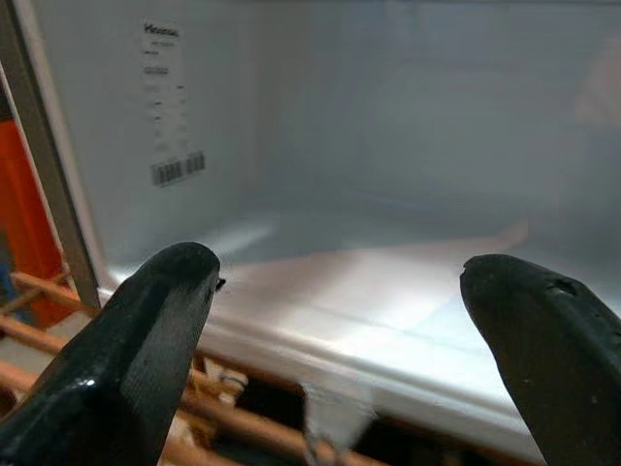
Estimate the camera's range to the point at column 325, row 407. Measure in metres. 0.225 m.
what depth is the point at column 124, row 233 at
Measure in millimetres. 299 mm.
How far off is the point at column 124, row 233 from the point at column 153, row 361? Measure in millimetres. 260 mm.
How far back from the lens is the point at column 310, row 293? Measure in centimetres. 26.6 cm.
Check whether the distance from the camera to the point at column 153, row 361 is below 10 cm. Yes.
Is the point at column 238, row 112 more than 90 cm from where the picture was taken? No.
